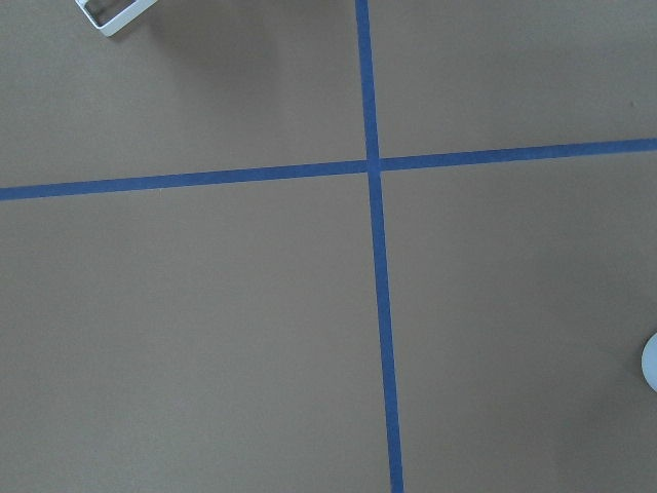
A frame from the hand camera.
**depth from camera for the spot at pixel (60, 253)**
385mm

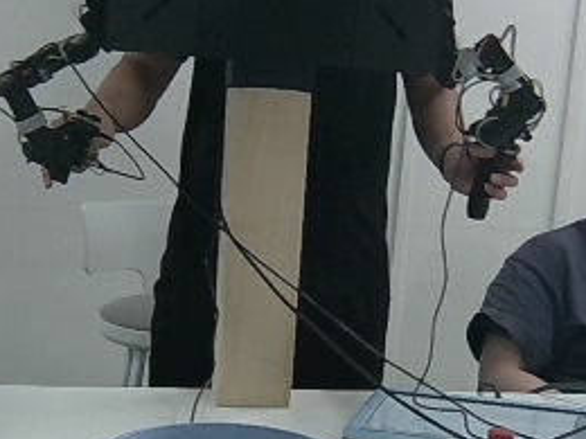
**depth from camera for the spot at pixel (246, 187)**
1251mm

